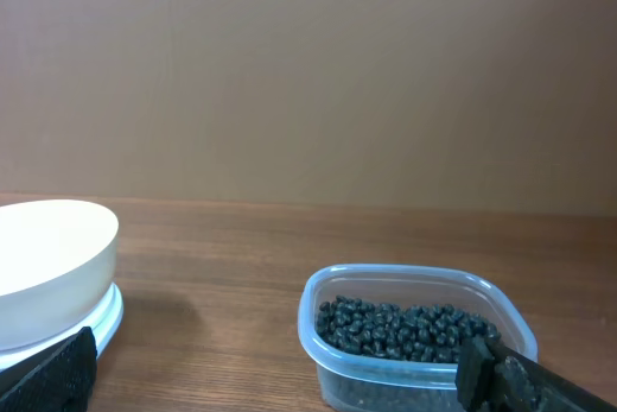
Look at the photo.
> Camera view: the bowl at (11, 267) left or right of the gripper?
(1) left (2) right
1
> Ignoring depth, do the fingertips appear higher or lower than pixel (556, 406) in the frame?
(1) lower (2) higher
2
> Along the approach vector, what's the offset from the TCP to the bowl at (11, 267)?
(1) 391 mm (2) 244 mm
2
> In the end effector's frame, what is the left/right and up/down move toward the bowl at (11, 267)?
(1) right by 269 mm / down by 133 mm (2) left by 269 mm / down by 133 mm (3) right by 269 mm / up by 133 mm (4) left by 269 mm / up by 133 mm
2
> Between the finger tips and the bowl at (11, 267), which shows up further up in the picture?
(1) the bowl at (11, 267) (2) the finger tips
1
